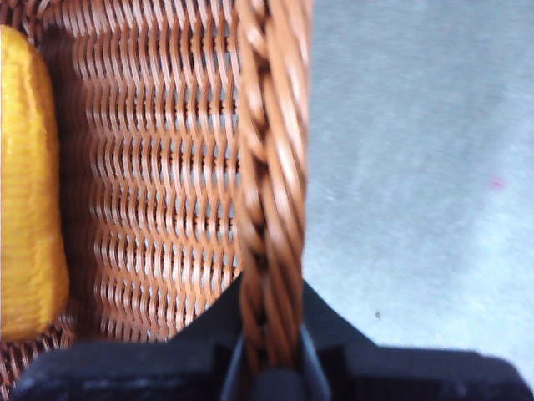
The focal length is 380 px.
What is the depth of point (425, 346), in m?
0.30
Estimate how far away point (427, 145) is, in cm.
28.3
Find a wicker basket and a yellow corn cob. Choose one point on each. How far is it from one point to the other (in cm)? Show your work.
Wicker basket: pixel (145, 71), depth ≈ 17.9 cm
Yellow corn cob: pixel (34, 275), depth ≈ 18.5 cm
Gap across the image ≈ 11.3 cm
Depth gap = 18.5 − 17.9 = 0.6 cm
Straight-line distance = √(gap across the image² + depth gap²) = √(11.3² + 0.6²) = 11.3 cm
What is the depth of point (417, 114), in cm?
28.2
